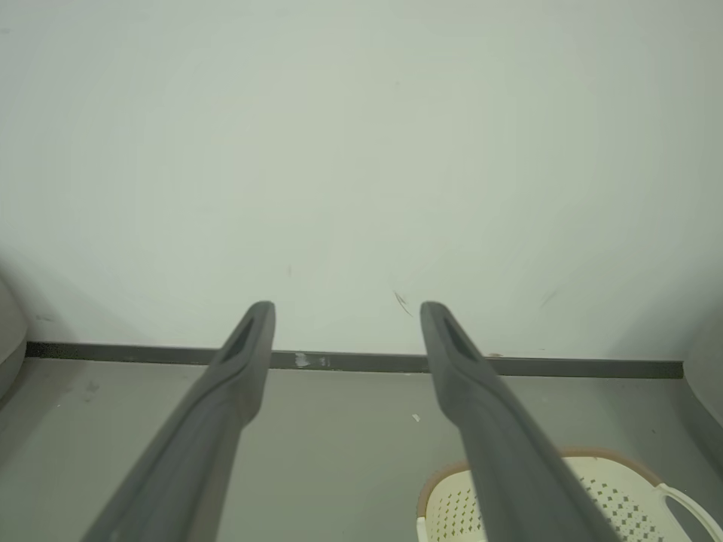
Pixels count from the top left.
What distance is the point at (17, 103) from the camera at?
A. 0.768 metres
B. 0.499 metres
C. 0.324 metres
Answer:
B.
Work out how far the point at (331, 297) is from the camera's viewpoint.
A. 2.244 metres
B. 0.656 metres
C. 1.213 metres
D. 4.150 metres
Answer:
B.
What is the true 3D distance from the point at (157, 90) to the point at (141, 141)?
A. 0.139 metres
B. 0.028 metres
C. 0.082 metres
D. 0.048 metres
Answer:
C.
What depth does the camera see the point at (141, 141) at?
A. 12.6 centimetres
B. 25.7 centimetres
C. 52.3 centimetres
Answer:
C.
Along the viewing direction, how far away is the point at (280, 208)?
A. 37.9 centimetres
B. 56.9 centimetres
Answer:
B.
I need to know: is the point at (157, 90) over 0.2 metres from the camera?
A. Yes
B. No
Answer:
A.
